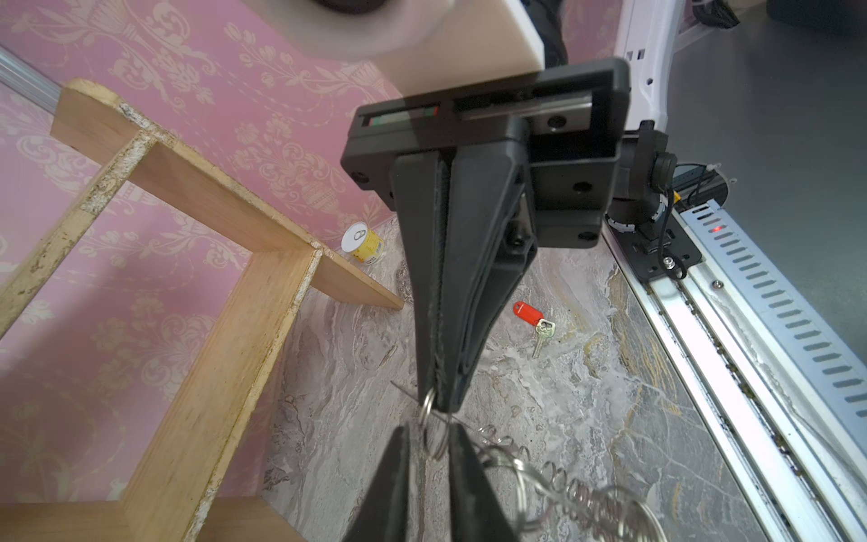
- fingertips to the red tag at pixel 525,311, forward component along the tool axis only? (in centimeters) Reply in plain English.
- Counting only the direction the gripper points, the red tag at pixel 525,311 is ahead of the jaw tips by 31.5 centimeters.
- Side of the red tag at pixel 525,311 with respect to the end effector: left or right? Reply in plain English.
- Compared with the jaws, the red tag at pixel 525,311 is off to the right.
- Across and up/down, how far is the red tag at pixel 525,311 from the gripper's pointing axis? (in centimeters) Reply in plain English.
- Aligning the claw with the red tag at pixel 525,311 in the tool frame takes 14.8 centimeters to the right and 17.3 centimeters down.
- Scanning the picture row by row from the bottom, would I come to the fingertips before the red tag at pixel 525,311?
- Yes.
